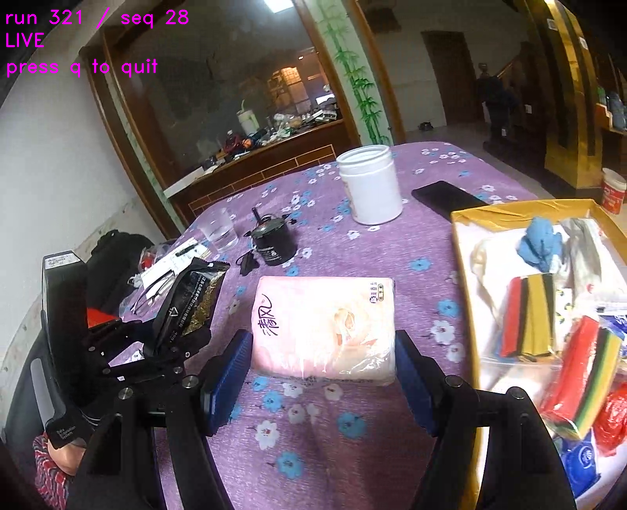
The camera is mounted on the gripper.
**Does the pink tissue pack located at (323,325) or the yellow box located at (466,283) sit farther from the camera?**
Comparing the pink tissue pack located at (323,325) with the yellow box located at (466,283), the object at greater depth is the yellow box.

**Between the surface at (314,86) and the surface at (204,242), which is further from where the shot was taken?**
Of the surface at (204,242) and the surface at (314,86), the more distant from the viewpoint is the surface at (314,86).

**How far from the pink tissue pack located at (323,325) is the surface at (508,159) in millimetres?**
The direct distance between the surface at (508,159) and the pink tissue pack located at (323,325) works out to 3049 millimetres.

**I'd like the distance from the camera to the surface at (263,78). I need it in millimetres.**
Seen from the camera, the surface at (263,78) lies at a depth of 1040 millimetres.

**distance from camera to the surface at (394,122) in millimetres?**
The surface at (394,122) has a depth from the camera of 1108 millimetres.

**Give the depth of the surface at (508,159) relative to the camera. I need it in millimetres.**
The surface at (508,159) has a depth from the camera of 1884 millimetres.

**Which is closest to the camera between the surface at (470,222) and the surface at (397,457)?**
From the camera's viewpoint, the closer of the surface at (470,222) and the surface at (397,457) is the surface at (397,457).

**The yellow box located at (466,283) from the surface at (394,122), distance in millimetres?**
The vector from the yellow box located at (466,283) to the surface at (394,122) has a length of 1280 millimetres.

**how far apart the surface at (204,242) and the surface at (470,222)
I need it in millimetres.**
The direct distance between the surface at (204,242) and the surface at (470,222) works out to 572 millimetres.

